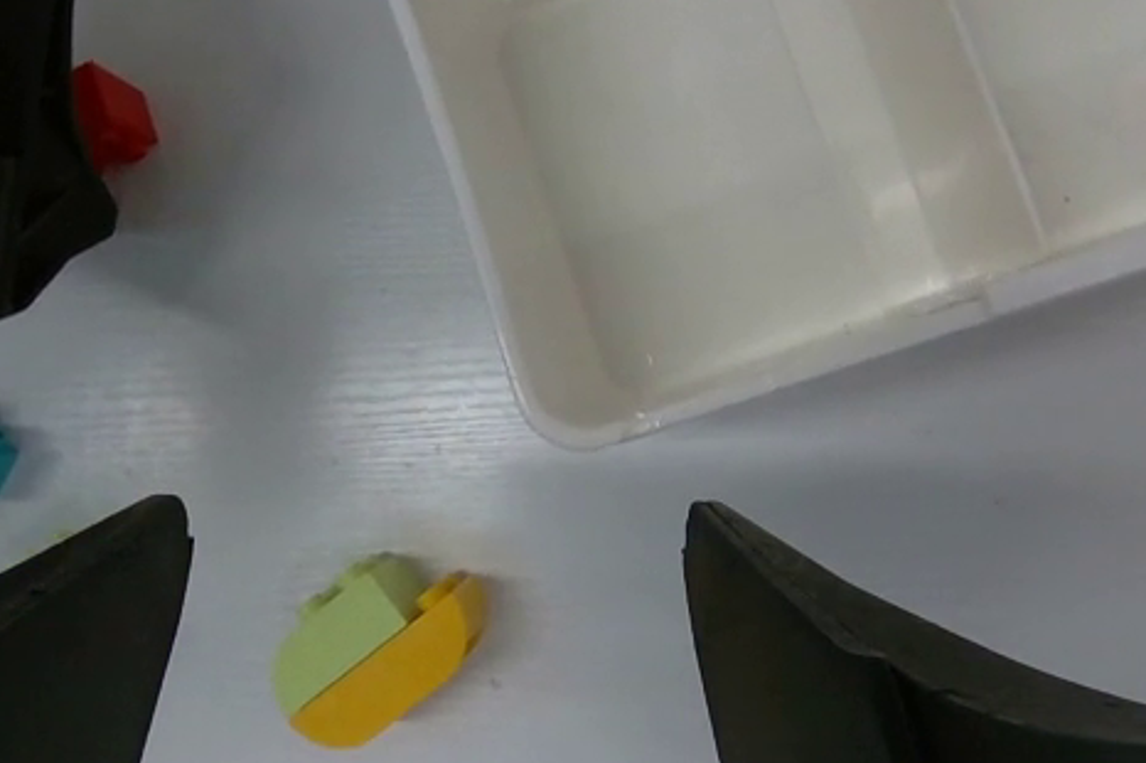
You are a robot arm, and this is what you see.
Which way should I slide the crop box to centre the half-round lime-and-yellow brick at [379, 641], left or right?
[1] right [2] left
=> 2
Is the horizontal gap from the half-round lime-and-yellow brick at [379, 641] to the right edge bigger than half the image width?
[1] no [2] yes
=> 2
